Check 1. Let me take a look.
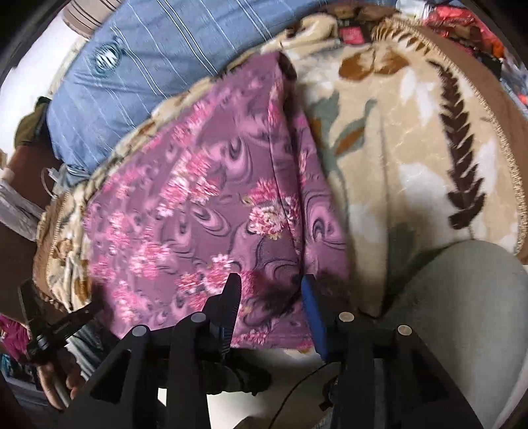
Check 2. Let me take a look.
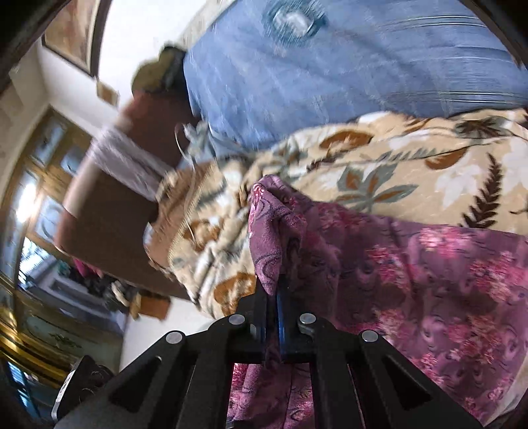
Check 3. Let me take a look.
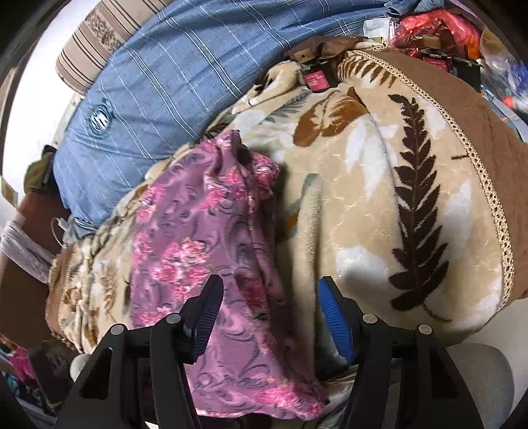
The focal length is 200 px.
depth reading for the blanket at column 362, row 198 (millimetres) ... 155
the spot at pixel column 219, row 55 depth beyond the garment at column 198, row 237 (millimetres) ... 177
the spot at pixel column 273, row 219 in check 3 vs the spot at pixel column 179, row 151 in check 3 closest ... spot at pixel column 273, row 219 in check 3
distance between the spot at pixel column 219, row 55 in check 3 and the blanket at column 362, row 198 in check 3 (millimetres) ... 474
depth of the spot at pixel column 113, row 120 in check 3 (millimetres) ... 420
